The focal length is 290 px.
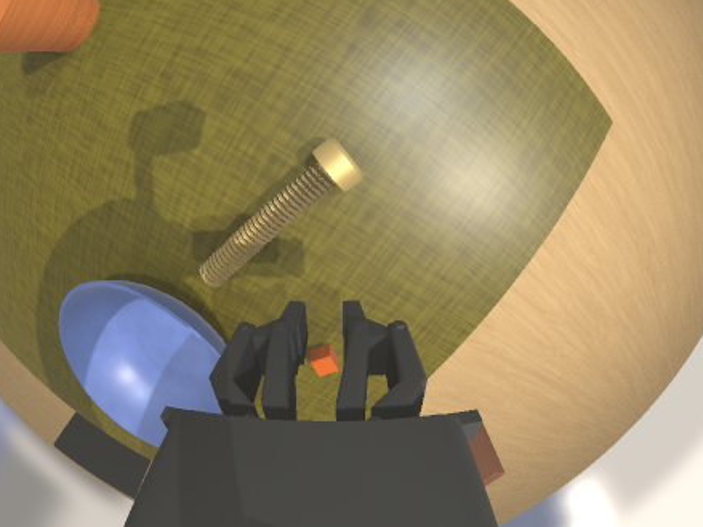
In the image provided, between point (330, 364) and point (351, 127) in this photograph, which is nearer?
point (351, 127)

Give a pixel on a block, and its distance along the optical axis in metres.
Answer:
[324, 361], 0.212 metres

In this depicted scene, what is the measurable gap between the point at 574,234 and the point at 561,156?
117.7 cm

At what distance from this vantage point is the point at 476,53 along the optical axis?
14.9 centimetres

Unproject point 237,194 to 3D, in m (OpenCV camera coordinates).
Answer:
(-0.076, -0.046, 0.180)

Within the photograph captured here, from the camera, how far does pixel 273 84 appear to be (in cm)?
15.5

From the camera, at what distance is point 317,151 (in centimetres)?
15.1

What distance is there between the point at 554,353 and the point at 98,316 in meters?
1.780

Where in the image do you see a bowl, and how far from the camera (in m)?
[138, 353], 0.221 m

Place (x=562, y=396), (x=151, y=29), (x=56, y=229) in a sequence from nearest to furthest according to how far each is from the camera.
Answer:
(x=151, y=29) < (x=56, y=229) < (x=562, y=396)

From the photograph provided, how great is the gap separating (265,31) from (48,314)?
0.378 meters

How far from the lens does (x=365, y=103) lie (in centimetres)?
16.3

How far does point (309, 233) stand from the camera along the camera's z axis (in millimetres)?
193

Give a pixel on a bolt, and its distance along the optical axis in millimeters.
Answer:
[282, 210], 162 millimeters

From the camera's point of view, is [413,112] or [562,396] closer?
[413,112]

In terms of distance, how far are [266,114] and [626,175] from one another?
5.310ft

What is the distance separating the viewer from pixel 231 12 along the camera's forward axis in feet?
0.431

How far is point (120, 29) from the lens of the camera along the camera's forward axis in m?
0.121

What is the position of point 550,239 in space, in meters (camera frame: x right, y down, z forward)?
(0.834, -0.103, 1.025)

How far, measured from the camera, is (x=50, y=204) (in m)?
0.166
